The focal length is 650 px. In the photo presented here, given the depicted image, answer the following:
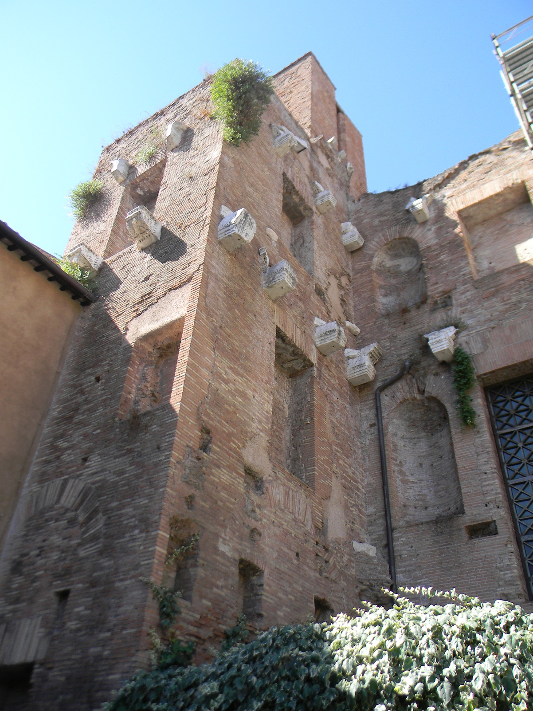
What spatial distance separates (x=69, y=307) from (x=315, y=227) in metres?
4.35

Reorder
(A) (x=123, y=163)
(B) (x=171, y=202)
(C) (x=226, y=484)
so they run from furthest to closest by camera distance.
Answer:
1. (A) (x=123, y=163)
2. (B) (x=171, y=202)
3. (C) (x=226, y=484)

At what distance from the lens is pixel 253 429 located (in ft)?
22.0

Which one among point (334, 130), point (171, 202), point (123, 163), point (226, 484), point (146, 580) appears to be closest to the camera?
point (146, 580)

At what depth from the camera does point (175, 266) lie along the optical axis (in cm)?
725

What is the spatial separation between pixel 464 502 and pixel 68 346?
5.07m

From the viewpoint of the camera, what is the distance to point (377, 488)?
8.52m

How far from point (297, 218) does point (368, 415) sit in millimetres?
3535

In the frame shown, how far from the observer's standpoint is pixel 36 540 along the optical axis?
19.7 feet

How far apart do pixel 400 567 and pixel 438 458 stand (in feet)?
5.36

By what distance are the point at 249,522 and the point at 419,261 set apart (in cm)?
625

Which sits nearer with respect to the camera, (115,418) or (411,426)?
(115,418)

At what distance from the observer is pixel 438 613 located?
450cm

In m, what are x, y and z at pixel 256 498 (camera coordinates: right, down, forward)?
(-0.10, 1.39, 6.34)

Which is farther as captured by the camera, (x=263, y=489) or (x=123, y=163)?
(x=123, y=163)

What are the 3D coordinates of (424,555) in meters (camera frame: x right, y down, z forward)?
(1.88, 2.37, 7.71)

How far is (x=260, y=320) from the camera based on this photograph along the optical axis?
24.9 ft

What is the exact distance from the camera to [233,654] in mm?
4693

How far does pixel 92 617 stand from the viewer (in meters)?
5.08

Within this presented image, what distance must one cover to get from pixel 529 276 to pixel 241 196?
406 centimetres

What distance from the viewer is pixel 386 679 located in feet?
13.2

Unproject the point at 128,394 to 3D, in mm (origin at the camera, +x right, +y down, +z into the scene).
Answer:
(-1406, 403, 6624)
